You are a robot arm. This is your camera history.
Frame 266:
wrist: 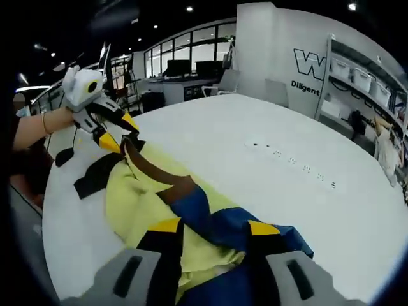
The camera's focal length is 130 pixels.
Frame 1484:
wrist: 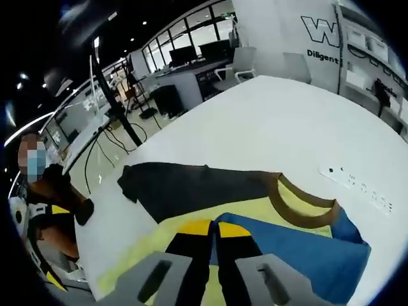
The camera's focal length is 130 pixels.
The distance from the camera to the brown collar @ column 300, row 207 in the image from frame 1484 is 16.6 centimetres.
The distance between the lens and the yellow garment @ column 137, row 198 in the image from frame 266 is 15.2 centimetres.
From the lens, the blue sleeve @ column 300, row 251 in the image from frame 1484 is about 11.8 centimetres away.
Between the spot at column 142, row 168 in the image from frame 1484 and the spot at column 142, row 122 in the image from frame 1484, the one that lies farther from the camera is the spot at column 142, row 122 in the image from frame 1484.
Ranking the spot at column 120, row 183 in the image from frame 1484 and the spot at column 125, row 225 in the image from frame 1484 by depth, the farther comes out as the spot at column 120, row 183 in the image from frame 1484.
